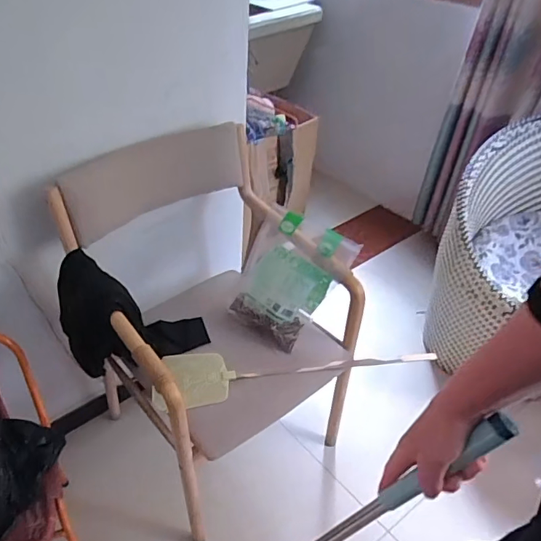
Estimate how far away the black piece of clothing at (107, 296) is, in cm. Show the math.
Opposite edges: (62, 260), (209, 343)
True size ≈ 37.7 cm
Size in the image = √((209 - 62)² + (343 - 260)²) = 169 px
Focal length ≈ 480 px
Depth = focal length × true size / size in the image = 480 × 37.7 / 169 = 107.1 cm
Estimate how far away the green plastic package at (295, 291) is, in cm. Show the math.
Opposite edges: (333, 229), (261, 330)
True size ≈ 29.6 cm
Size in the image = √((333 - 261)² + (330 - 229)²) = 124 px
Depth = focal length × true size / size in the image = 480 × 29.6 / 124 = 114.6 cm
